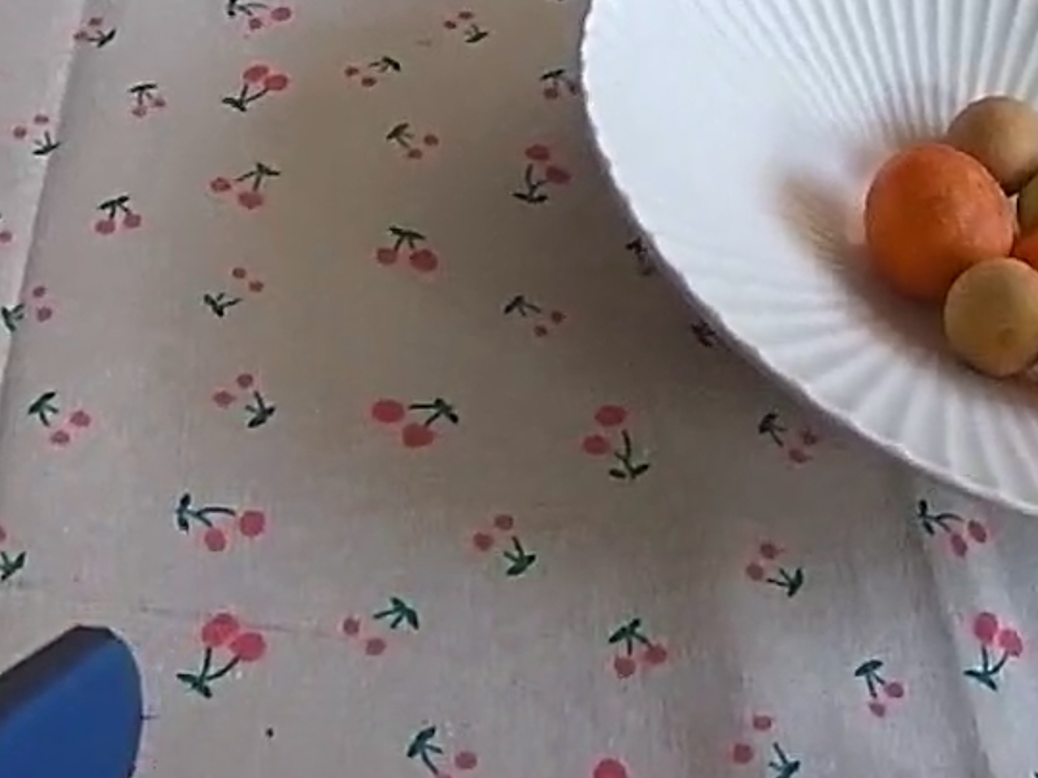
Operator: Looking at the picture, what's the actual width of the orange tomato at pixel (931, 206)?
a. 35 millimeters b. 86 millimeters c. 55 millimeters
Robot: a
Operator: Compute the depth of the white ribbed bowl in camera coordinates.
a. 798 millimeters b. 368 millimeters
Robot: b
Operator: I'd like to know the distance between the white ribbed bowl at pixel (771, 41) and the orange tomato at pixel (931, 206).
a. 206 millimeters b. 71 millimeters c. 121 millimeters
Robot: b
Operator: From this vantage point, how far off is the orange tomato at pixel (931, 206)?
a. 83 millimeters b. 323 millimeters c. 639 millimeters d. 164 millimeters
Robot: b
